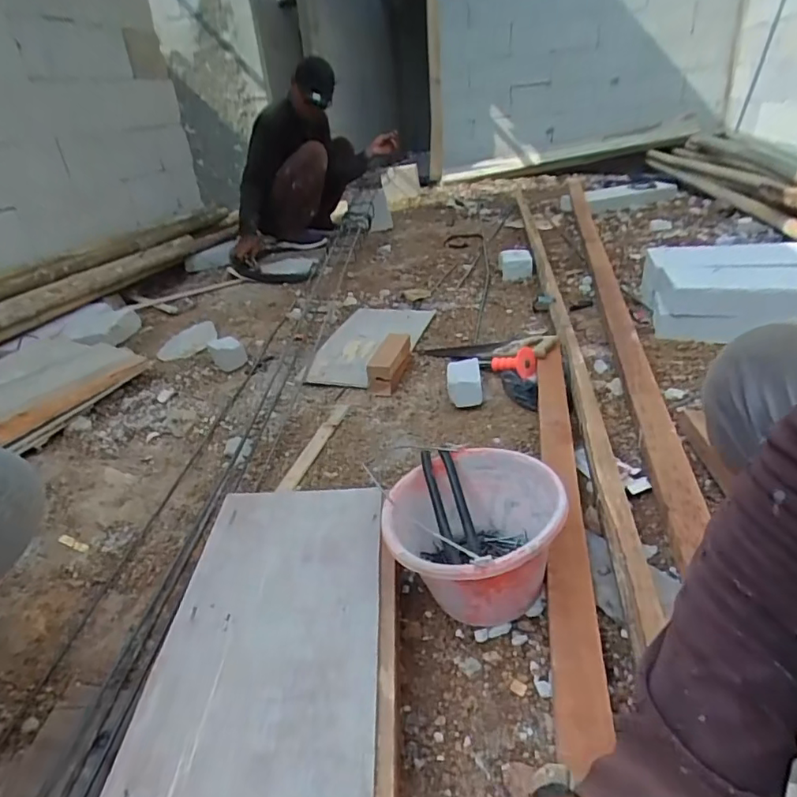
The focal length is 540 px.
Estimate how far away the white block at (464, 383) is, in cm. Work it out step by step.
Endpoints: (464, 359), (464, 408)
True size: about 11.2 cm
Size in the image = 408 - 359 = 49 px
Distance from the camera = focal length * true size / size in the image = 540 * 11.2 / 49 = 123.4 cm
